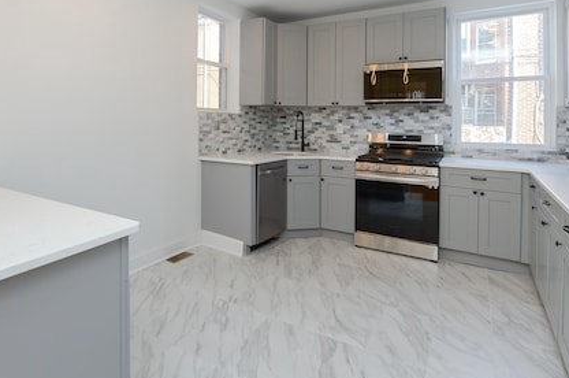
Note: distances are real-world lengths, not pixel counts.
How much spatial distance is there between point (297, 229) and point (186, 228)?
124cm

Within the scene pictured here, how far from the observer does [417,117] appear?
4561mm

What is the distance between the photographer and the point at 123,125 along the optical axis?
304 cm

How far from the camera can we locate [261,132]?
16.4 feet

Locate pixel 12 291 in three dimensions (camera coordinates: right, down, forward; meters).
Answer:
(-0.75, 0.28, 1.05)

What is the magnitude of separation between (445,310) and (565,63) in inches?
98.4

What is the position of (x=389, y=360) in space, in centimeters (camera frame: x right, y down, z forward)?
(53, 90, 231)

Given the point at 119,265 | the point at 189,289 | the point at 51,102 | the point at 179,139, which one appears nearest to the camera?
the point at 119,265

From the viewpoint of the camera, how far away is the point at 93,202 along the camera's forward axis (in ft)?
9.34

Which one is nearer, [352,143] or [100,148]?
[100,148]

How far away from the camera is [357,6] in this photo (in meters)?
4.49

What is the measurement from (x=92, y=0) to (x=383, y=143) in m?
3.25

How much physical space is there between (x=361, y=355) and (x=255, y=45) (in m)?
3.32

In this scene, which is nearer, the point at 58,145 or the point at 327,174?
the point at 58,145

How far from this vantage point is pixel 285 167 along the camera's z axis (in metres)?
4.31

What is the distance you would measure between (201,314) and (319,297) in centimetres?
87

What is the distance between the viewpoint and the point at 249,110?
4.72 metres

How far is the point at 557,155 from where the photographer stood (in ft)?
13.4

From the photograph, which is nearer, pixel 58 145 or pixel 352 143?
pixel 58 145

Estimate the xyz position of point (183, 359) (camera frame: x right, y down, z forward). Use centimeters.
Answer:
(-54, 90, 214)

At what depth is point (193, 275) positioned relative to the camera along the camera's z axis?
3273 mm

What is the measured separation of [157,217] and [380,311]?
194cm

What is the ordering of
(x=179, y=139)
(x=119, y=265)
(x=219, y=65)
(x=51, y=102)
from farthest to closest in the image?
(x=219, y=65)
(x=179, y=139)
(x=51, y=102)
(x=119, y=265)
